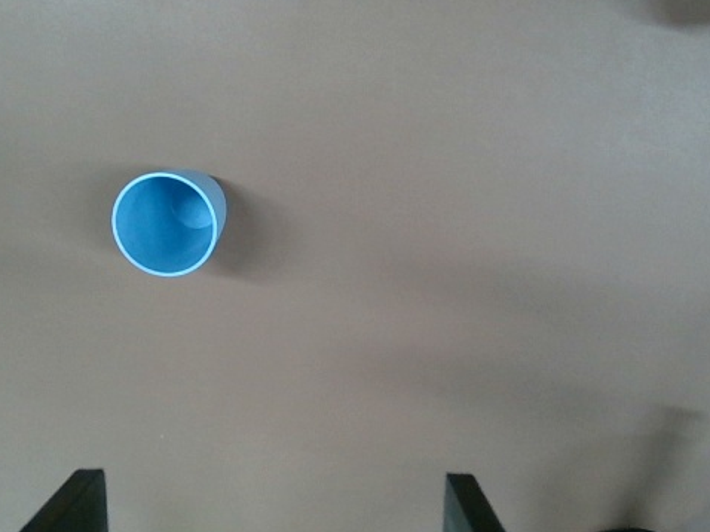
Distance from the jaw tips to the blue cup at pixel (168, 219) along the approach axis, in meters? Answer in JSON.

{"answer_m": 0.357}

Please tell me how far I should go up or down in the gripper frame to center on the blue cup at pixel (168, 219). (Unit: meters) Answer in JSON. Use signs: + is up.

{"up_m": 0.071}

How much lateral travel brings the tool tip in line with the blue cup at pixel (168, 219), in meters? Answer in JSON. Positive means left.

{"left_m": 0.119}

